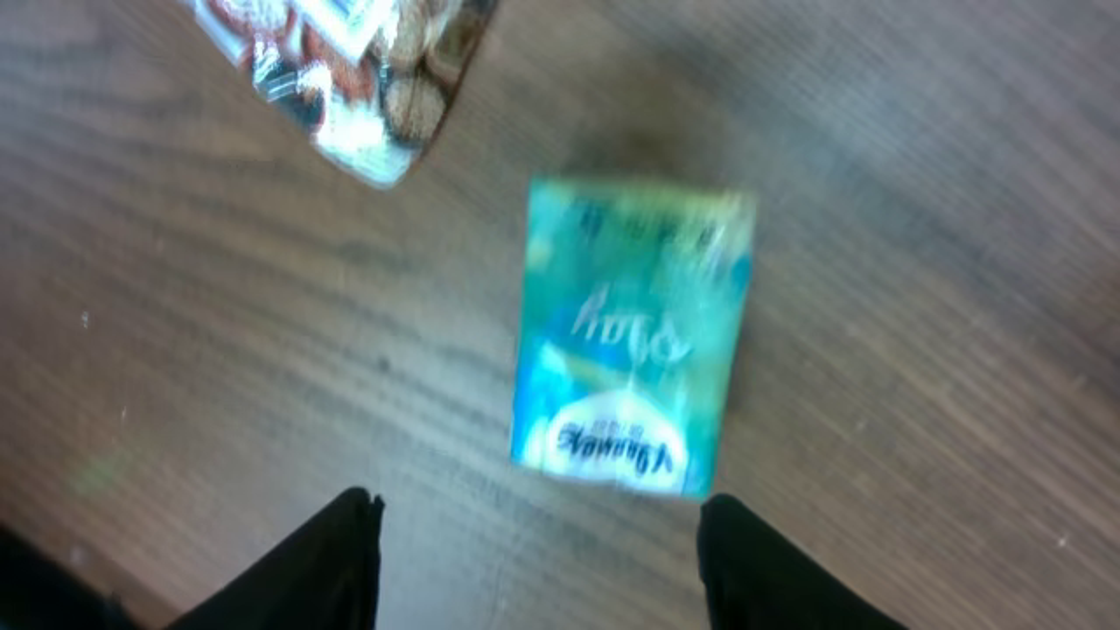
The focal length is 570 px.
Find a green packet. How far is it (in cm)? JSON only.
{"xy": [639, 244], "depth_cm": 12.4}
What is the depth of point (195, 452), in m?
0.203
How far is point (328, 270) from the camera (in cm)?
17.3
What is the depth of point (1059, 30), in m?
0.121
